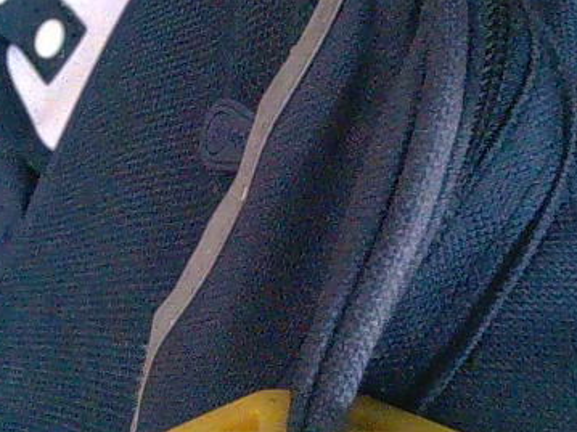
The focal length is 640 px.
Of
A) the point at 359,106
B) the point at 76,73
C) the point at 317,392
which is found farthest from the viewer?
the point at 76,73

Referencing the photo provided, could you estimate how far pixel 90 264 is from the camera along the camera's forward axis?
179mm

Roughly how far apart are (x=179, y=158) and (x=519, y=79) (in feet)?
0.298

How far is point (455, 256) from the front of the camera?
91 mm

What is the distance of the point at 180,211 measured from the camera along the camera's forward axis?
0.156 meters

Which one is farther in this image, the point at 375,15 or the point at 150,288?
the point at 150,288

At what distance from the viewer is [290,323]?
0.113m

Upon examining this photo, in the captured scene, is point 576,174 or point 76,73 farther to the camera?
point 76,73

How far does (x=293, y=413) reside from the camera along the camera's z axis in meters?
0.078

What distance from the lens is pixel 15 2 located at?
234mm

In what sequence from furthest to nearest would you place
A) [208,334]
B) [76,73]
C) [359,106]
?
[76,73] > [208,334] > [359,106]

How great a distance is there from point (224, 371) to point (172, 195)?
53 mm

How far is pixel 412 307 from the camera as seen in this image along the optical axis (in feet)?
0.298

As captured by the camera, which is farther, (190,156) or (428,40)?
(190,156)

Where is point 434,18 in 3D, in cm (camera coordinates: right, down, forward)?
(2.0, -2.6, 8.4)

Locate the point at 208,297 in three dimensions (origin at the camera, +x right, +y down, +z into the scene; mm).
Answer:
(-17, 17, 133)

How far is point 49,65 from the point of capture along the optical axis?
0.228 m

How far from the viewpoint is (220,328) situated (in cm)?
12.7

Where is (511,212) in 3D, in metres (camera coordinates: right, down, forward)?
(0.032, 0.000, 0.091)

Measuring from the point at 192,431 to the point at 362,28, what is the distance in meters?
0.070

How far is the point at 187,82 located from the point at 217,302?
5.9 cm

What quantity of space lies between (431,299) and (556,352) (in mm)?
21
